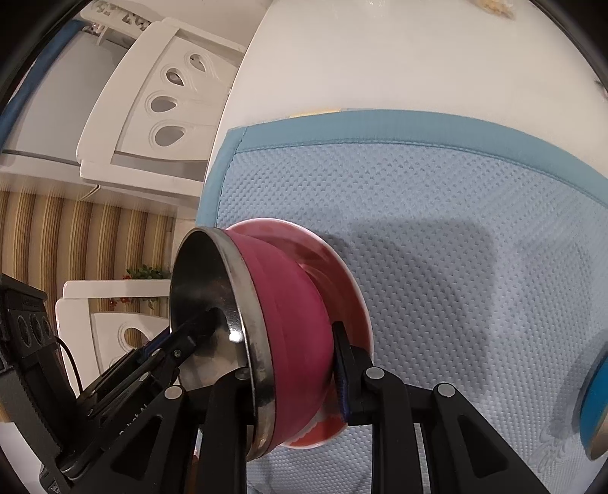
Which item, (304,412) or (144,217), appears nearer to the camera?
(304,412)

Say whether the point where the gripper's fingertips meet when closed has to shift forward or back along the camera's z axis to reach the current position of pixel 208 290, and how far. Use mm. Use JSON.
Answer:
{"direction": "forward", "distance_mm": 27}

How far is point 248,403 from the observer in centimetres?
7.3

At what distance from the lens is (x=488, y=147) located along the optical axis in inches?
4.79

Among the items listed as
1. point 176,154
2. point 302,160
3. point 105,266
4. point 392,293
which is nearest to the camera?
point 392,293

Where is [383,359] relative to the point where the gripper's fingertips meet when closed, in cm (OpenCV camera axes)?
(5.5, 2.9, 2.5)

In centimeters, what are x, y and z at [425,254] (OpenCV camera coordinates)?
(8.1, -0.9, 14.4)

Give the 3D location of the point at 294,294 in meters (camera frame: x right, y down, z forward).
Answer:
(-0.004, 0.010, 0.093)

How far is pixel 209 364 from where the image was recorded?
0.150 meters

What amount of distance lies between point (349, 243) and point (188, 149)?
0.271 metres

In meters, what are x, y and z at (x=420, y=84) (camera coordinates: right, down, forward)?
(0.104, -0.166, 0.143)

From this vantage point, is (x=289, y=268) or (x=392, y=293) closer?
(x=289, y=268)

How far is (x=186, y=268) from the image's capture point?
145mm

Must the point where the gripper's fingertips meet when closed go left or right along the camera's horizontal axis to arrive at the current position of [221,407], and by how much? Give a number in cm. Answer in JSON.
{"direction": "left", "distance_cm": 2.8}

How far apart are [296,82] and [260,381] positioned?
27.5 centimetres

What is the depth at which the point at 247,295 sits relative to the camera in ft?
0.252

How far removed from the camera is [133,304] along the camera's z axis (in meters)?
0.293

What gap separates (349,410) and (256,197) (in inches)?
7.43

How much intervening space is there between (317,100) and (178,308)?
0.734 feet

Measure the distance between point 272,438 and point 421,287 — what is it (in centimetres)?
12.7

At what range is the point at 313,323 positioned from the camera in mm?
94

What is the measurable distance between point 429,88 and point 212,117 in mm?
300

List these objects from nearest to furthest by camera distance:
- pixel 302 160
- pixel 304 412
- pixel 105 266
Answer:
pixel 304 412
pixel 302 160
pixel 105 266

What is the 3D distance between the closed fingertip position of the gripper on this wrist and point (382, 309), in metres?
0.059

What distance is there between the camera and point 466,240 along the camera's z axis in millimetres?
132

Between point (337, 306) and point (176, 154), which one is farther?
point (176, 154)

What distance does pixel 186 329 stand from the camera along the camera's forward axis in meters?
0.143
